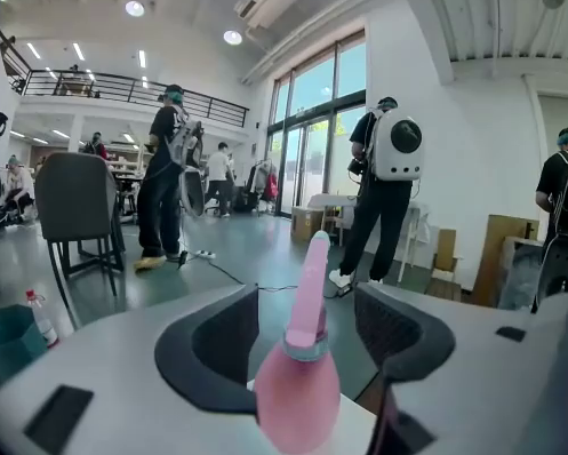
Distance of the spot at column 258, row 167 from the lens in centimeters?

419

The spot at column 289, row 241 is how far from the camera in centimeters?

245

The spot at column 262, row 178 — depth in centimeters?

419

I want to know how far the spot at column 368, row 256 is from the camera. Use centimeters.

209

